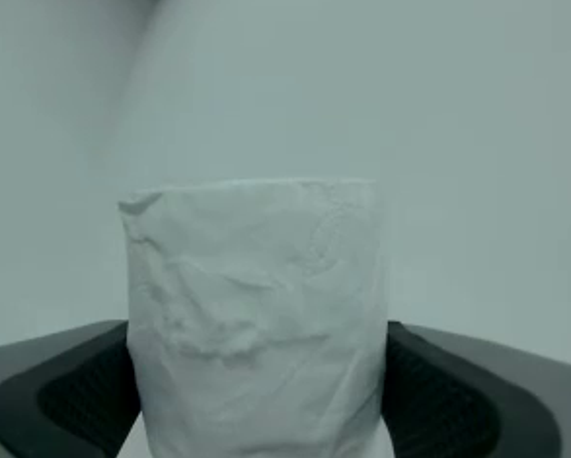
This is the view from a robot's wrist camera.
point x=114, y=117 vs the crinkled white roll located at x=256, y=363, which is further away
point x=114, y=117
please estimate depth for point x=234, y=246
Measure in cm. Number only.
6.3
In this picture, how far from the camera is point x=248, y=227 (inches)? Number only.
2.5
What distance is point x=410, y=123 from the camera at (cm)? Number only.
21.1
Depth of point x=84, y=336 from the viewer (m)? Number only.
0.066
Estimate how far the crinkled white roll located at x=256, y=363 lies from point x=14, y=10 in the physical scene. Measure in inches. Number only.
57.5
